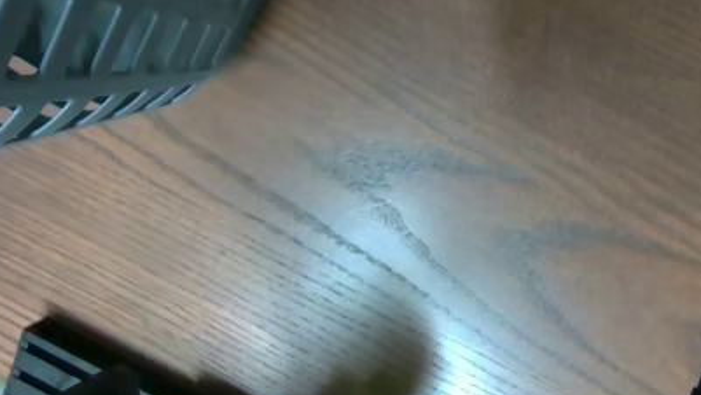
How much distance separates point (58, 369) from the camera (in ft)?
1.174

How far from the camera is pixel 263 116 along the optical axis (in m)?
0.323

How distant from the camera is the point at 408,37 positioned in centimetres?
29.8

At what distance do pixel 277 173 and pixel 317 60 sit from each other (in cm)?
6.7

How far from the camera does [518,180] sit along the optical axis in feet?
0.972

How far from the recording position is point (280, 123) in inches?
12.64

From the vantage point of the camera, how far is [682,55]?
0.877ft

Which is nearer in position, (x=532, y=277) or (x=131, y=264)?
(x=532, y=277)

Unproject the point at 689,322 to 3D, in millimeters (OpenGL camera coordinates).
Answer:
(183, -68, -287)

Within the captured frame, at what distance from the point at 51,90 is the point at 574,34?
0.231m

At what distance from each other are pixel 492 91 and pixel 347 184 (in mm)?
93

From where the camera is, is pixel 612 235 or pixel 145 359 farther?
pixel 145 359

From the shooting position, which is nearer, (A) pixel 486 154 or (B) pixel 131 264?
(A) pixel 486 154

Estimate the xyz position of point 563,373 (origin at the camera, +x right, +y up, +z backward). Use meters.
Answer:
(0.120, -0.099, -0.308)

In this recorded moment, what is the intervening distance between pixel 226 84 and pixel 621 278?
24.1cm

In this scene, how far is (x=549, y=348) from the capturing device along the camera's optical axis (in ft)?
1.008

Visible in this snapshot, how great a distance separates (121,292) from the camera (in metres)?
0.362

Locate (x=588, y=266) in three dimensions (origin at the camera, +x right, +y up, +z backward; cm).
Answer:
(12.9, -3.7, -29.5)

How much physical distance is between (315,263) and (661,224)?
0.190 meters

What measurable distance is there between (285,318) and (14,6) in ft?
0.753

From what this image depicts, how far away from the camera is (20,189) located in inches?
14.38
